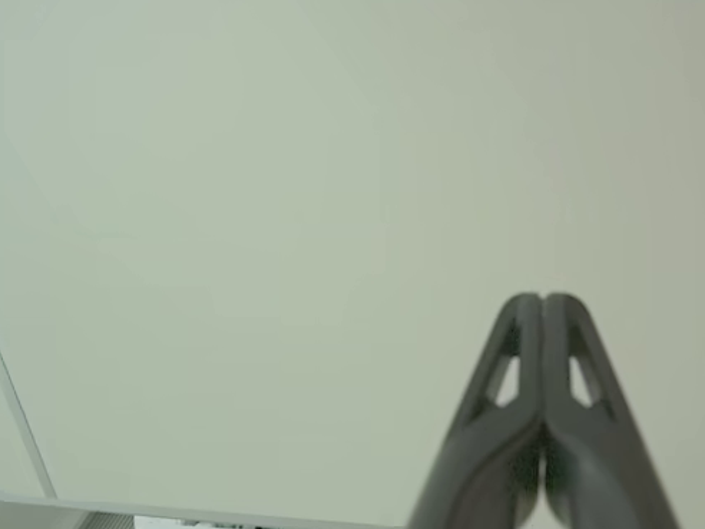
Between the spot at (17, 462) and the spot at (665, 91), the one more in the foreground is the spot at (665, 91).
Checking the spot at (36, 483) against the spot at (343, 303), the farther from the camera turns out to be the spot at (36, 483).
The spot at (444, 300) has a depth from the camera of 833 millimetres.
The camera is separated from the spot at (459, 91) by 707 millimetres.
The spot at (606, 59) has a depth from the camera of 648 millimetres.
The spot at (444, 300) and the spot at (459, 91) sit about 251 millimetres from each other.
